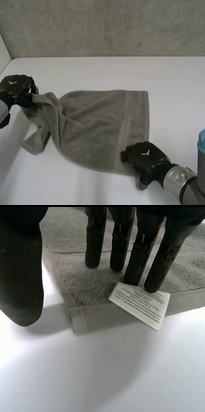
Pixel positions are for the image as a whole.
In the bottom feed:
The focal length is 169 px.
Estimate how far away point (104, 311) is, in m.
0.137
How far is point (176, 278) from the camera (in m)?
0.190
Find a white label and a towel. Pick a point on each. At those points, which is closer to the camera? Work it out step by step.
White label: at (139, 304), depth ≈ 14.9 cm
Towel: at (197, 271), depth ≈ 20.8 cm
Depths: 14.9 < 20.8
Closer to the camera: white label
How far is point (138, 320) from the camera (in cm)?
13.7
